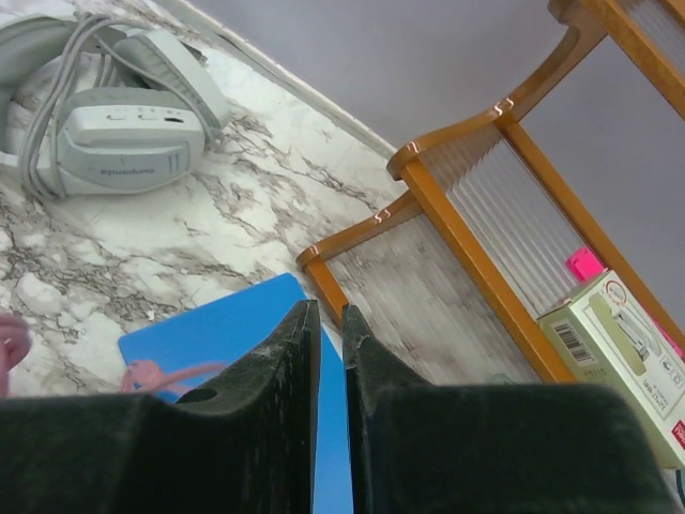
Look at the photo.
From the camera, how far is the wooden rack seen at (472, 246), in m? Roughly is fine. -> 0.29 m or so.
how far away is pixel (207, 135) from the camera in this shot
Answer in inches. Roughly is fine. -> About 14 in.
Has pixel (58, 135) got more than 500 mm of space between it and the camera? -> no
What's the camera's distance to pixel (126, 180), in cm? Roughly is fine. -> The depth is 34 cm.
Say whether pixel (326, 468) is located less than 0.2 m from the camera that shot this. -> no
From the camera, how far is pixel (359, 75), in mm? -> Estimated at 484 mm.
